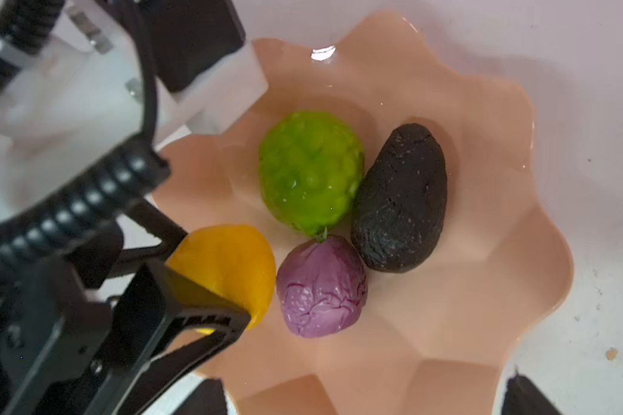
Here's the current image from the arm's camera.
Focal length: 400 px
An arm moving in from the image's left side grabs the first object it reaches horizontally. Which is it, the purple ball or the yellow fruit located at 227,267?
the yellow fruit

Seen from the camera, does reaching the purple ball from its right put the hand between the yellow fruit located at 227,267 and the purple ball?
no

